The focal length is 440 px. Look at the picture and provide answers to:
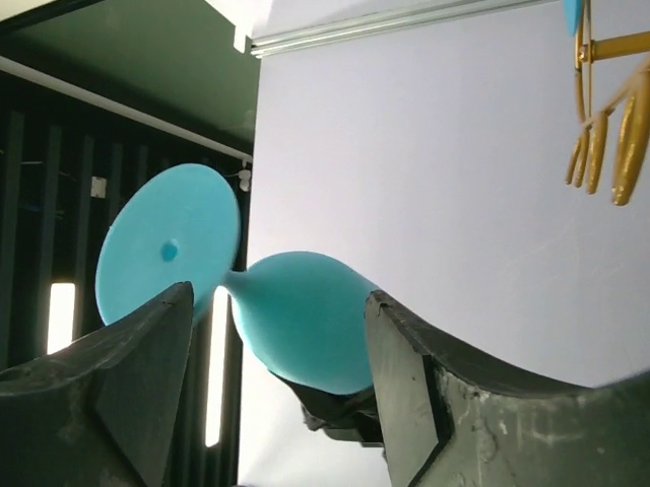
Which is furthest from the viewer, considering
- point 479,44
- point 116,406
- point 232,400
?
point 232,400

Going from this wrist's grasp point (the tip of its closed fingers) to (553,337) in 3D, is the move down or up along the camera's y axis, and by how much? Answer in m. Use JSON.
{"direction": "down", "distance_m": 0.135}

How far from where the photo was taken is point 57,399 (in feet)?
0.188

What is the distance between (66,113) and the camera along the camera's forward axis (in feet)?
5.382

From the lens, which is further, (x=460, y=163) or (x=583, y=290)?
(x=460, y=163)

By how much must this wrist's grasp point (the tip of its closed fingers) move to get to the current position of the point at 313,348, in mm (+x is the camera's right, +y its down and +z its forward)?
(10, 39, 85)

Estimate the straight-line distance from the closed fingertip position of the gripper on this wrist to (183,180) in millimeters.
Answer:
70

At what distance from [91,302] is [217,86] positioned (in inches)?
46.36

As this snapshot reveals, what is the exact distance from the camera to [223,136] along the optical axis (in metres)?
2.305

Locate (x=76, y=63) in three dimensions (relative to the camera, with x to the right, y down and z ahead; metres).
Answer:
(-0.928, -0.675, 1.554)

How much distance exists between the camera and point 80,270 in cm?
174.0

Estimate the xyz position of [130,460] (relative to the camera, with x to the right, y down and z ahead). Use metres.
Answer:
(-0.040, 0.044, 0.085)

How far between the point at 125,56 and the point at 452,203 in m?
1.495

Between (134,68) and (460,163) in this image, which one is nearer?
(460,163)

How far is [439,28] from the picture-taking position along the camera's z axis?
2.721 feet

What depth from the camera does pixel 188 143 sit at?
88.23 inches

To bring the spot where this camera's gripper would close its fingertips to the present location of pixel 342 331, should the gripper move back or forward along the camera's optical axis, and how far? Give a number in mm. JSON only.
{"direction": "forward", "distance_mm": 87}

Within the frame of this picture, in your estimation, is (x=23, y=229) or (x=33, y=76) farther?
(x=23, y=229)

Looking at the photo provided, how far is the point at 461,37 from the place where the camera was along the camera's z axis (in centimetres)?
81.2

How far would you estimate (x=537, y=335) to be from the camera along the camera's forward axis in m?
0.748

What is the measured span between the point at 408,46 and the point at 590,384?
0.662m

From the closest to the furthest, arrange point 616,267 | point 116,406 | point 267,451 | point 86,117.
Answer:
1. point 116,406
2. point 616,267
3. point 267,451
4. point 86,117

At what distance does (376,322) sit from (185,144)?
2.291m

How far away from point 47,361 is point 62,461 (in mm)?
23

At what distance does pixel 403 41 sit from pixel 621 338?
631mm

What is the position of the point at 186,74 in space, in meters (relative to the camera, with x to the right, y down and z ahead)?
(-0.634, -0.771, 1.948)

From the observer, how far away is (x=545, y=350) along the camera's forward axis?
74.3 centimetres
